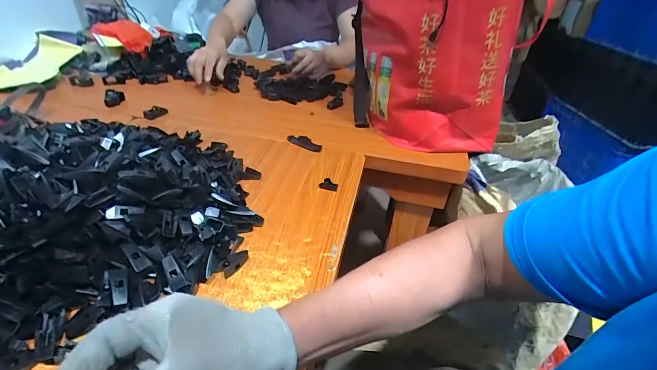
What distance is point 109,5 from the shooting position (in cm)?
103.0

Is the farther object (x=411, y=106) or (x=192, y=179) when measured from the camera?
(x=411, y=106)

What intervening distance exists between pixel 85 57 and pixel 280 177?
75.6 cm

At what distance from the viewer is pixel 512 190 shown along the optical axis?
1011 mm

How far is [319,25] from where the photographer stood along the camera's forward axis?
1.20 meters

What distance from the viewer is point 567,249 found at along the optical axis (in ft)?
0.81

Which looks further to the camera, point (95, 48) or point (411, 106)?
point (95, 48)

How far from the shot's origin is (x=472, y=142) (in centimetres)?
69.9

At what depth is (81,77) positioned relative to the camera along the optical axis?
0.85 meters

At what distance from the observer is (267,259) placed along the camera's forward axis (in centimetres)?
44.5

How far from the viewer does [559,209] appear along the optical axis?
10.28 inches

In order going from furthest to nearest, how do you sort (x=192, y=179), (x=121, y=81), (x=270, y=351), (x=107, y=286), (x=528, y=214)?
(x=121, y=81) → (x=192, y=179) → (x=107, y=286) → (x=528, y=214) → (x=270, y=351)

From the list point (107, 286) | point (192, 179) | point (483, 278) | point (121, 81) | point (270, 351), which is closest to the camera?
point (270, 351)

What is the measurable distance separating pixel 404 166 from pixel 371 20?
29.9cm

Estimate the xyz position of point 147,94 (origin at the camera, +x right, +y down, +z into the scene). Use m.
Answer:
(-0.434, -0.217, 0.817)

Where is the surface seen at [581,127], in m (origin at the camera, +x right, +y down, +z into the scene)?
(1.276, -0.290, 1.719)

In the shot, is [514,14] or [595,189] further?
[514,14]

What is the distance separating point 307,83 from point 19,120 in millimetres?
602

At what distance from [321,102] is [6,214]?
0.65m

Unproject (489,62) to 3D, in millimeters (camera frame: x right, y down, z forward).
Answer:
(287, -218, 605)

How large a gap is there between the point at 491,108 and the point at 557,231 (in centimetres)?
46.4

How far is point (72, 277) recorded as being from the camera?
359mm

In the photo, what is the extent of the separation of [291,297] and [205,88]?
0.65 metres
